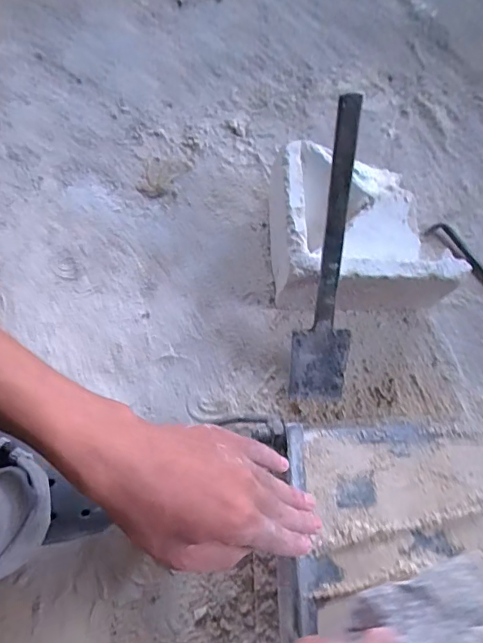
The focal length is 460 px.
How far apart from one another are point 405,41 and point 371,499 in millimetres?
716

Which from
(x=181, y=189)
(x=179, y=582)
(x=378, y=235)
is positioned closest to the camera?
(x=179, y=582)

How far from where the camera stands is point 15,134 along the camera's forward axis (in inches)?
23.80

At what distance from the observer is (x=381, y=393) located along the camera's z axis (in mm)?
558

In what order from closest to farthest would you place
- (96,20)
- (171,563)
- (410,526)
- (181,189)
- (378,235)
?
1. (171,563)
2. (410,526)
3. (378,235)
4. (181,189)
5. (96,20)

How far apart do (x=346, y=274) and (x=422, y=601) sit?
0.965 feet

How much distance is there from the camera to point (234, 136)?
0.657 metres

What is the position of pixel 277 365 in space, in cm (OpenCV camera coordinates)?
(4.4, 5.3, 55.5)

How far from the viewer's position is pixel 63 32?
0.663 m

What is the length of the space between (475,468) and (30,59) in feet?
2.460

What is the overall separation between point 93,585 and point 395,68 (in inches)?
32.16

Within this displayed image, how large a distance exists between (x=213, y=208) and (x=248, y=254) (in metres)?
0.081

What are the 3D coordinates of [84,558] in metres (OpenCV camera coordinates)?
(-0.157, 0.237, 0.463)

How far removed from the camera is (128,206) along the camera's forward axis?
592 millimetres

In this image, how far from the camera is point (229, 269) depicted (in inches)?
22.71

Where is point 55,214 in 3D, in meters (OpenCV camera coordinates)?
(-0.231, -0.133, 0.576)

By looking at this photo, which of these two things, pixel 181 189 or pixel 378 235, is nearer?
pixel 378 235

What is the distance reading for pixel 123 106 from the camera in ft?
2.122

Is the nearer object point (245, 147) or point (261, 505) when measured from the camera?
point (261, 505)

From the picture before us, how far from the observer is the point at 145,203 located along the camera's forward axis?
0.597 m

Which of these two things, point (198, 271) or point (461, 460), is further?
point (198, 271)

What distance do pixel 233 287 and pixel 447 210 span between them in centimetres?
32.5

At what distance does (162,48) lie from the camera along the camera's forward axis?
2.254 feet
